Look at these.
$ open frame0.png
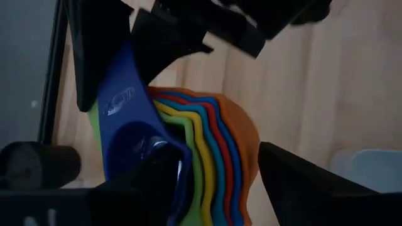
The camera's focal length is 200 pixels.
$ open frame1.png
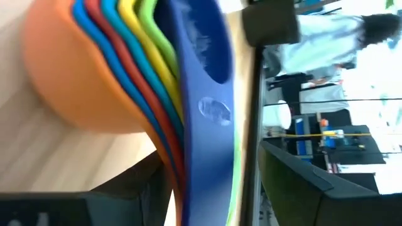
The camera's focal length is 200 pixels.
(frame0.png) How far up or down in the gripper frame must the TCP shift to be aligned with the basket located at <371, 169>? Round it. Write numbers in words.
thirteen centimetres down
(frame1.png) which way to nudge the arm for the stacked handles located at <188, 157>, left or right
left
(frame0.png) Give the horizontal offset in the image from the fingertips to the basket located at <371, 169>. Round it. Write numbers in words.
twenty-five centimetres to the right
